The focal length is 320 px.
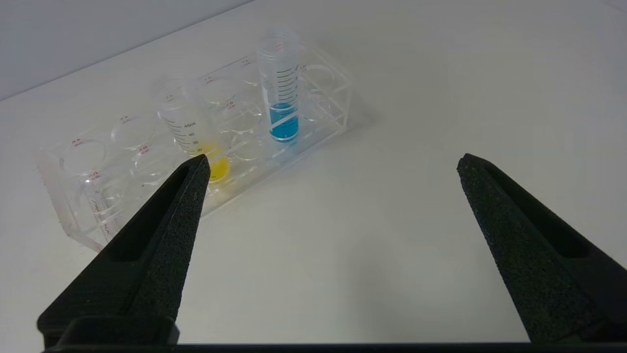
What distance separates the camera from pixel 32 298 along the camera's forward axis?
0.803ft

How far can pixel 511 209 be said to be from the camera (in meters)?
0.088

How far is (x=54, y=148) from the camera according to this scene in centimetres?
31.6

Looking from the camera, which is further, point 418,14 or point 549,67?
point 418,14

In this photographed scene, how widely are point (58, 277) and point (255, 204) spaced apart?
0.552ft

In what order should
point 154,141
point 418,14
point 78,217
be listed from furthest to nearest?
point 418,14 → point 154,141 → point 78,217

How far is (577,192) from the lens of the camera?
1.015 feet

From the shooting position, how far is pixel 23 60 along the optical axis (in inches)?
13.14

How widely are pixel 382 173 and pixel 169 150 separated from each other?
216mm

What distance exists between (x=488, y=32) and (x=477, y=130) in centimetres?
18.7

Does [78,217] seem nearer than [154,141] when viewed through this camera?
Yes

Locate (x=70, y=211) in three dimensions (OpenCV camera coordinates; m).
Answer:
(-0.216, 0.034, 0.282)

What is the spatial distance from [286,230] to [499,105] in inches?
11.36

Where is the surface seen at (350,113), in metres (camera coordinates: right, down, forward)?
(0.045, -0.068, 0.355)

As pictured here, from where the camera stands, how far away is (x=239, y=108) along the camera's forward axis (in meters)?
0.351

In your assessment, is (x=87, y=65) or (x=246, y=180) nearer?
(x=246, y=180)

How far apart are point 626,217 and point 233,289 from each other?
1.204ft

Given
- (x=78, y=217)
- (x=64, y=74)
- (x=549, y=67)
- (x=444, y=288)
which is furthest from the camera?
(x=549, y=67)

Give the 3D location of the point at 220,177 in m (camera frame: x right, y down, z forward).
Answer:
(-0.077, 0.003, 0.270)

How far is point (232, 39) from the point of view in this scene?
412 mm

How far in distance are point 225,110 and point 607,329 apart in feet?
1.123

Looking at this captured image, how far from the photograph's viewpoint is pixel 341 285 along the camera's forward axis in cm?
25.8

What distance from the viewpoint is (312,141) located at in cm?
33.2
